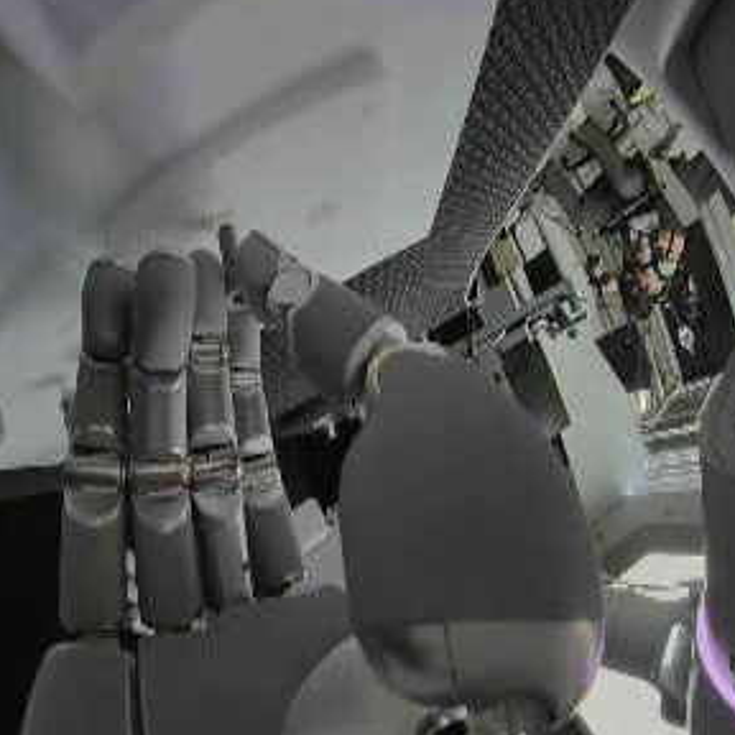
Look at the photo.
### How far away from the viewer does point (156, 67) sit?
64 millimetres

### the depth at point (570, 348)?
2773 millimetres

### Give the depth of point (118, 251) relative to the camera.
105 millimetres

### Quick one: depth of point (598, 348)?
2713 millimetres

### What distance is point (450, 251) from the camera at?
335 millimetres

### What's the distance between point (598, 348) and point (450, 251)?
3093 millimetres

